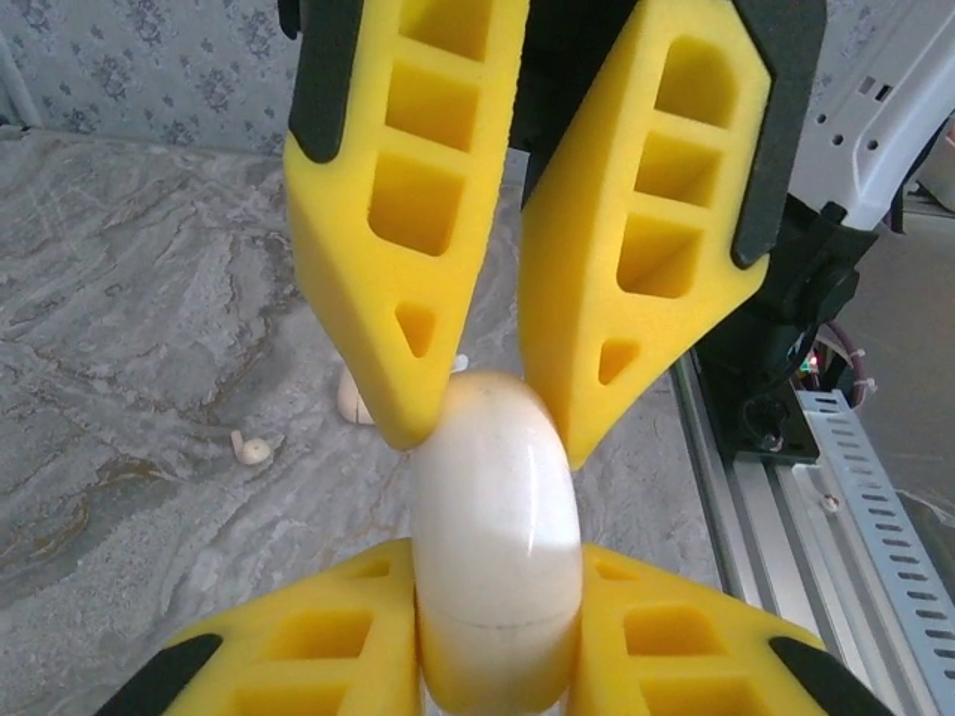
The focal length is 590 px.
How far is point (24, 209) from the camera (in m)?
0.507
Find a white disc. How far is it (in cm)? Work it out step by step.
Pixel: (497, 524)
Edge pixels: (412, 545), (581, 542)
Size in the image = √((581 - 412)² + (545 - 542)²) = 169 px
True size ≈ 2.0 cm
Distance from the camera = focal length × true size / size in the image = 590 × 2.0 / 169 = 7.0 cm
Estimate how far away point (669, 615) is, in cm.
7.0
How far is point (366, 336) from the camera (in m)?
0.070
